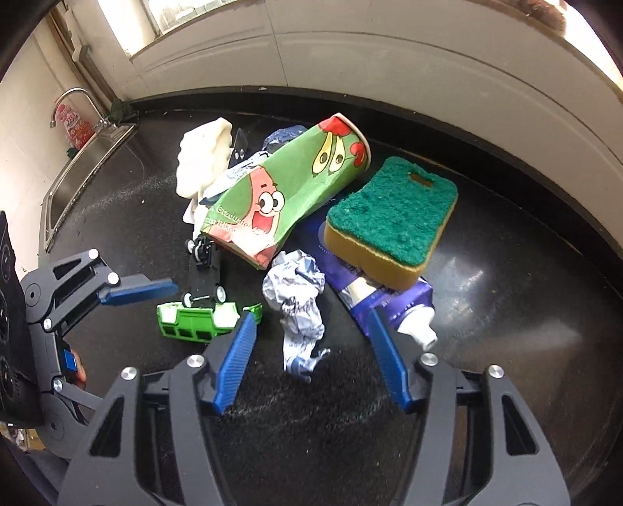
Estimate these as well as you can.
1. Tell me the distance between the camera and the spot at column 165, row 234. Report lengths in centimetres. Return JSON.
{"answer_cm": 21.6}
2. What's the depth to the spot at column 499, row 128? Report lengths in centimetres. Return JSON.
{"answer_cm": 13.6}
3. Is the spot at column 314, row 213 further away from the camera than the spot at column 240, row 410? Return JSON.
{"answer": true}
4. Tell me how much more distant the spot at column 226, row 194 is than the spot at column 288, row 294. Report lengths in centimetres. Return JSON.
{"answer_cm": 2.4}
5. What's the z-distance of the spot at column 134, row 165 from the camera? Report lengths in centimetres. Return JSON.
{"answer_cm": 30.4}
